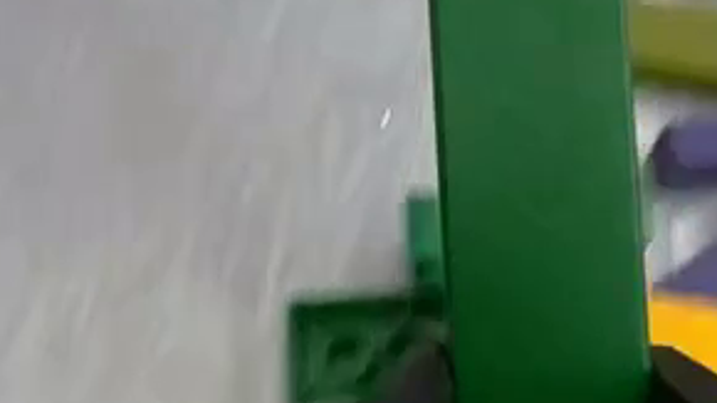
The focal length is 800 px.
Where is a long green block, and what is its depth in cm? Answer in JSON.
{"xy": [545, 297], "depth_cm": 9.3}
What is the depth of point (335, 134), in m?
0.255
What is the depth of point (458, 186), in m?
0.094
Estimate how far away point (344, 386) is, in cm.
20.9
